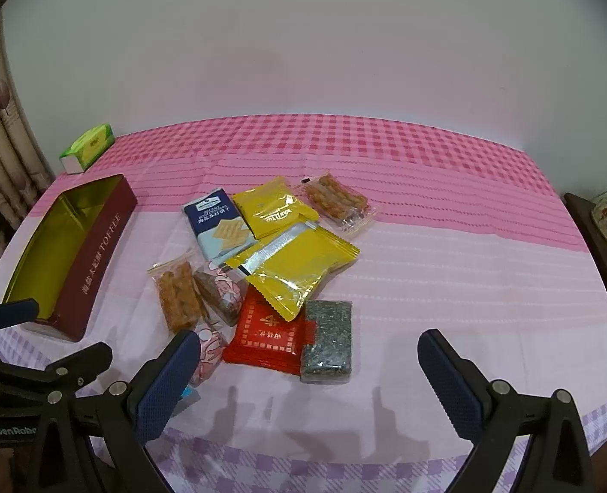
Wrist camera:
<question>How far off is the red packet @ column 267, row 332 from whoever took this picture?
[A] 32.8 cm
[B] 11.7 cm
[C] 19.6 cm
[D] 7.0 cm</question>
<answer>[C] 19.6 cm</answer>
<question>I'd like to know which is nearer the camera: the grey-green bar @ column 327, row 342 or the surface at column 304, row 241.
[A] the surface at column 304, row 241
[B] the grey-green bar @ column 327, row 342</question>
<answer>[B] the grey-green bar @ column 327, row 342</answer>
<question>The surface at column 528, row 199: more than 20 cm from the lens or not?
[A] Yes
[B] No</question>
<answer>[A] Yes</answer>
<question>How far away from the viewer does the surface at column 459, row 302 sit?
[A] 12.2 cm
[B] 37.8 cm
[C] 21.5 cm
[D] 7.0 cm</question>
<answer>[C] 21.5 cm</answer>
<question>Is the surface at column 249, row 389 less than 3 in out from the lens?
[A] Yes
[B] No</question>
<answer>[B] No</answer>
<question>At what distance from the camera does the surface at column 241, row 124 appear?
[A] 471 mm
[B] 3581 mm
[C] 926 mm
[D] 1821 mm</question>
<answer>[A] 471 mm</answer>
